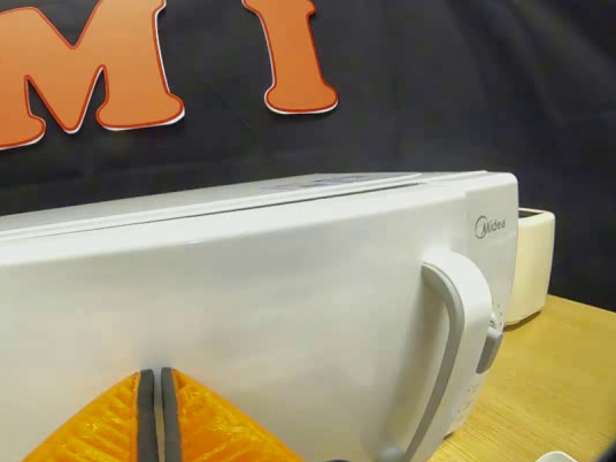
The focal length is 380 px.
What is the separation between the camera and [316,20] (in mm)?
713

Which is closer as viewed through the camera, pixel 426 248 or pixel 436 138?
pixel 426 248

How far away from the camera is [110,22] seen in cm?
51.6

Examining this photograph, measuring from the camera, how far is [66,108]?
50.6cm

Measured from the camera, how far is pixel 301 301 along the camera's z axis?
157 mm

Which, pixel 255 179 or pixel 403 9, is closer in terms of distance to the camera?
pixel 255 179

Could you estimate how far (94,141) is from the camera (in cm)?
54.3

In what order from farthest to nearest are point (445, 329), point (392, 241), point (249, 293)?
point (445, 329) → point (392, 241) → point (249, 293)

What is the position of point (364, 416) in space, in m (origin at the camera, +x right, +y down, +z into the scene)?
(0.045, 0.118, 0.192)

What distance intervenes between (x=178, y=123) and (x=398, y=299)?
0.570 metres

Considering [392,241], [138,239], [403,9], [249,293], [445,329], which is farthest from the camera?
[403,9]

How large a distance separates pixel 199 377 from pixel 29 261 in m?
0.092

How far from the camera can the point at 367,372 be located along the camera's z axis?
182mm

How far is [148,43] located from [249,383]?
67.2 cm

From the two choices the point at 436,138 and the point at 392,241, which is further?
the point at 436,138

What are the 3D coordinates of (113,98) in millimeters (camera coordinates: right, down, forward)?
(-326, -274, 544)

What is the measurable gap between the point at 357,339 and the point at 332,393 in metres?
0.036

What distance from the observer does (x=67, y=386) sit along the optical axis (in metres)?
0.121

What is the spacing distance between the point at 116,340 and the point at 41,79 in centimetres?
62.8

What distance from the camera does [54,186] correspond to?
52.2cm

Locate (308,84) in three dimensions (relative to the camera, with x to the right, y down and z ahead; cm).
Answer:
(2.4, -33.6, 71.7)

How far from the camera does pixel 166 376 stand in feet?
0.427

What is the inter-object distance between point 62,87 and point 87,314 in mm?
601
